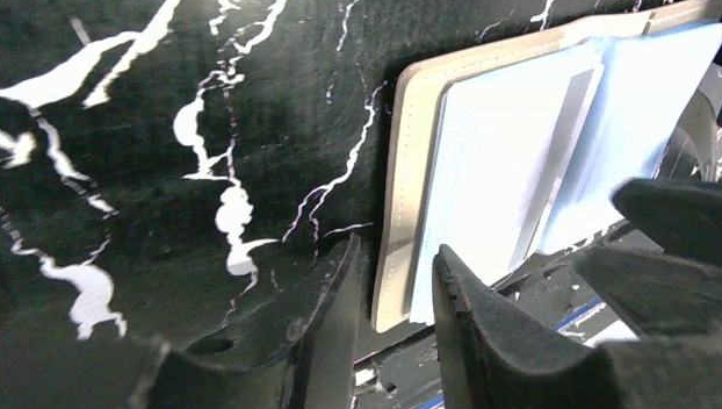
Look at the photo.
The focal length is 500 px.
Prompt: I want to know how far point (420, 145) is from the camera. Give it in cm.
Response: 12.9 centimetres

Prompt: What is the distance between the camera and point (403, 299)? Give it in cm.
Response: 17.1 centimetres

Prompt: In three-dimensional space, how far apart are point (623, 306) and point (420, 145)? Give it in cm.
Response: 8.0 centimetres

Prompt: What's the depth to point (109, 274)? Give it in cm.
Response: 11.2 centimetres

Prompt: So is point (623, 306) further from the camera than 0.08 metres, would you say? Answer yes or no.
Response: Yes

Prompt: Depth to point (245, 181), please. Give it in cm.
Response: 11.6 centimetres

